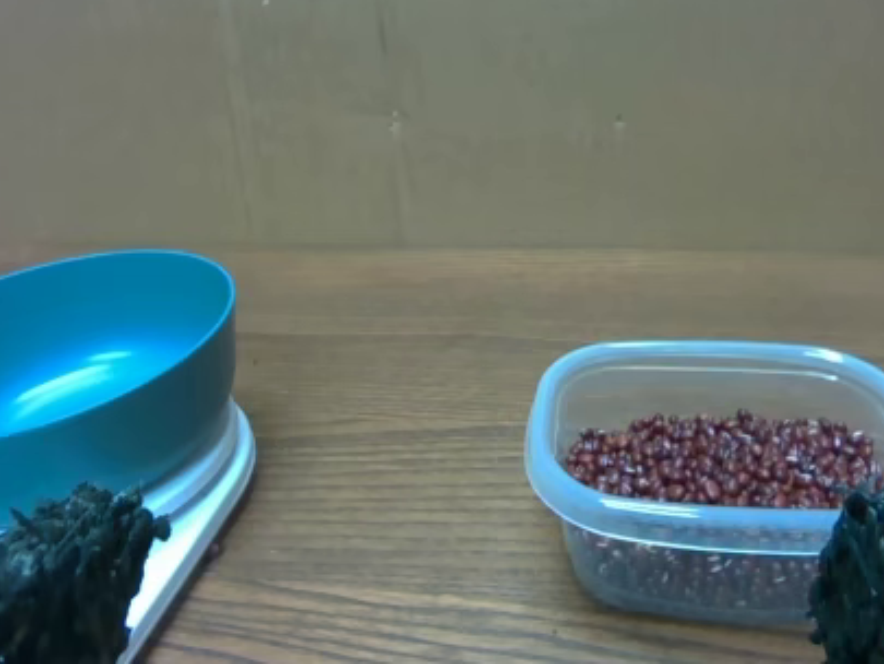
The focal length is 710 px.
- L/R offset to the bowl near (44, 387) from the tips?
a: left 24.5 centimetres
b: right 24.5 centimetres
- a
- Should the end effector go left or right so it's aligned with the scale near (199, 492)?
a: left
b: right
- a
- Distance from the jaw tips to the scale along the approach axis?
a: 11.5 centimetres
b: 18.6 centimetres
- b
